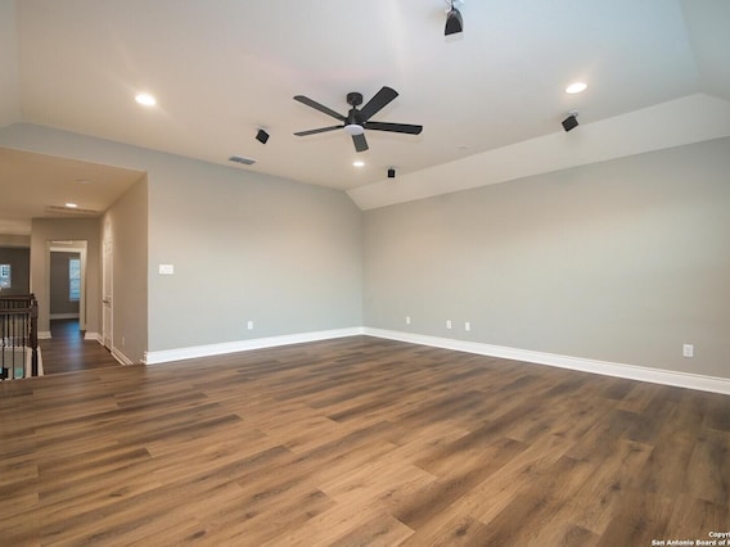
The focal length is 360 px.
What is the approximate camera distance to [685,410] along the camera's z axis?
339 centimetres

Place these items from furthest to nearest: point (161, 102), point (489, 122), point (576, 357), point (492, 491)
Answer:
1. point (576, 357)
2. point (489, 122)
3. point (161, 102)
4. point (492, 491)

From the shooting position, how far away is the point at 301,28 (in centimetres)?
246

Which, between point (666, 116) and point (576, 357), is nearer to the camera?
point (666, 116)

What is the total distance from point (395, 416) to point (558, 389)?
2.01m

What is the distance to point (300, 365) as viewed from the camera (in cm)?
486

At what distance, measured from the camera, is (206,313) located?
208 inches

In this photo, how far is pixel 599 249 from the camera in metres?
4.68

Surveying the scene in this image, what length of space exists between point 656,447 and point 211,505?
304 centimetres

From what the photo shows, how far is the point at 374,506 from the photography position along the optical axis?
192 centimetres

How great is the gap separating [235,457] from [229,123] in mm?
3406

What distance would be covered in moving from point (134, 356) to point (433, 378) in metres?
4.45

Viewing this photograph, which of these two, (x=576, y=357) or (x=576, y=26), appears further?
(x=576, y=357)

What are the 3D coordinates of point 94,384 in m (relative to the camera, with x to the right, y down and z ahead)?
(-3.04, 1.25, 3.87)

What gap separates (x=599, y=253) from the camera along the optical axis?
4677mm

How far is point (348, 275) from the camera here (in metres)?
7.38

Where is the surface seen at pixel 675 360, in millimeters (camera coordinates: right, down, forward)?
(3506, 985, 4172)

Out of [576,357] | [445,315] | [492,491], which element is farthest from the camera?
[445,315]

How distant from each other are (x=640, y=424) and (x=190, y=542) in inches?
136

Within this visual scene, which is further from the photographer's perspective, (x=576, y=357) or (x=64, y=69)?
(x=576, y=357)

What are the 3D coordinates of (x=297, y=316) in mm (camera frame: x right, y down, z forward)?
(-1244, 787, 6449)

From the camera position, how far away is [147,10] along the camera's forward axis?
7.38ft

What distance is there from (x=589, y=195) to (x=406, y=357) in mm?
3307
